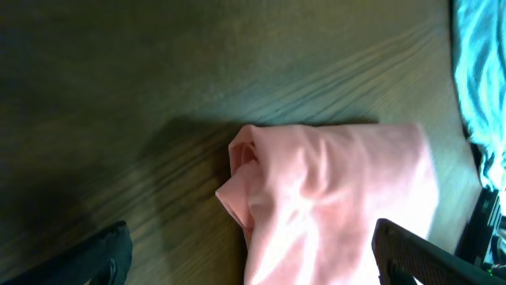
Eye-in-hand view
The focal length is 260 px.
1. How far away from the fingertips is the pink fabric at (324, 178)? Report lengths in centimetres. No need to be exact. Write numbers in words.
Five centimetres
